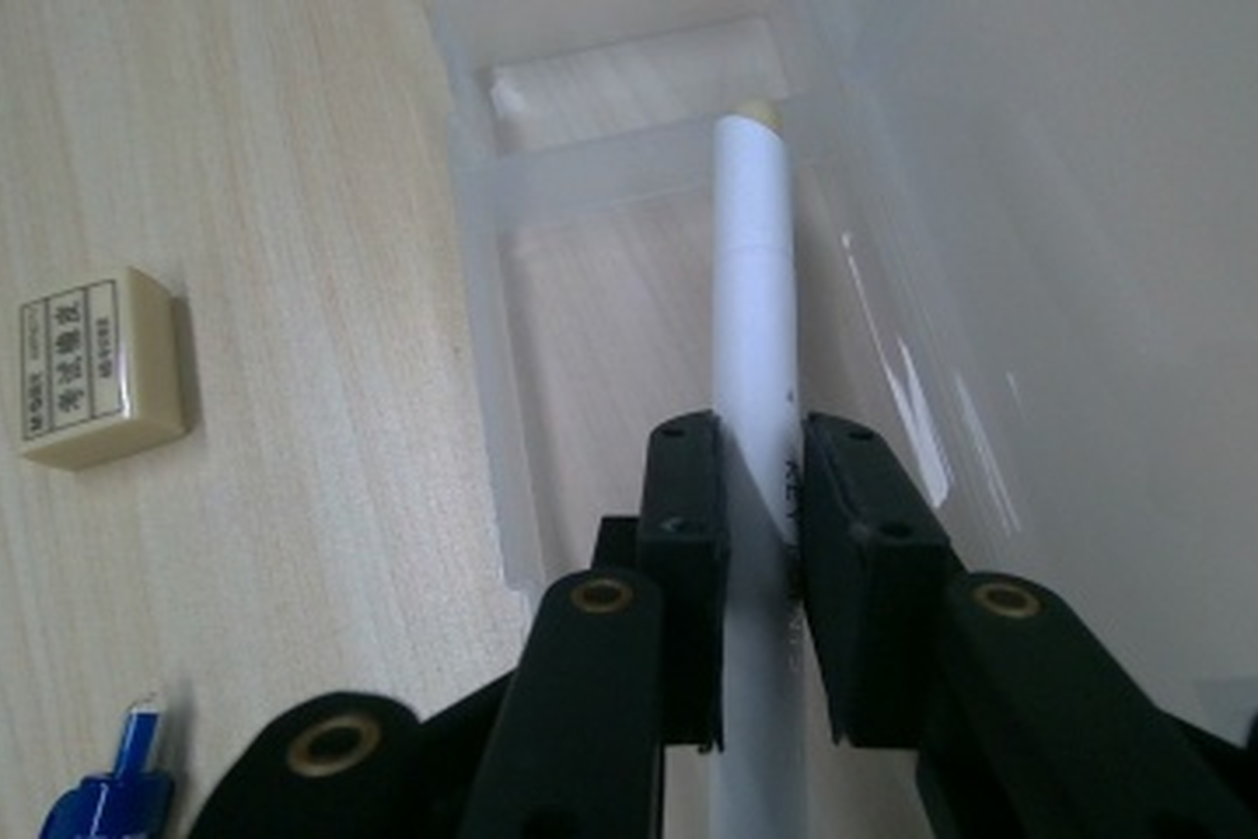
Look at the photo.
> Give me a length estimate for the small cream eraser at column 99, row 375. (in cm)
about 3.3 centimeters
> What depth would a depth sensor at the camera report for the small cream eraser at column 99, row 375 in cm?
about 13.3 centimeters
